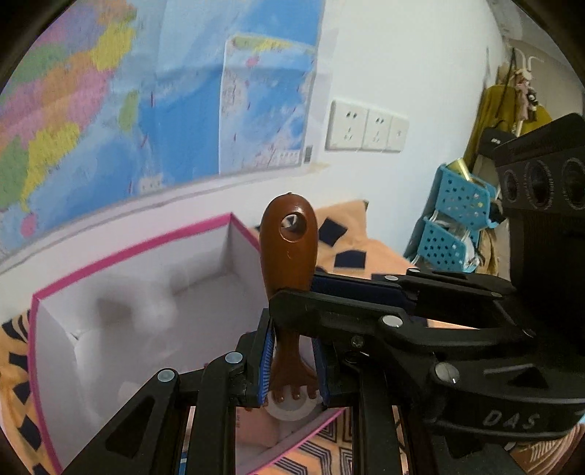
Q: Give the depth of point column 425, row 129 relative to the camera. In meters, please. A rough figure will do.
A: Approximately 0.46 m.
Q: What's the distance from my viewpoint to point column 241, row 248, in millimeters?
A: Approximately 274 mm.
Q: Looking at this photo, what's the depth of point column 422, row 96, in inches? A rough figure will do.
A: Approximately 15 in.
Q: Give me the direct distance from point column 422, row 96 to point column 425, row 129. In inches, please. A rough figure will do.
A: Approximately 4 in.
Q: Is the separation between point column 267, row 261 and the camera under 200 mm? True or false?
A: True.
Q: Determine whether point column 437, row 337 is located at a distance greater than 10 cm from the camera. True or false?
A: False.
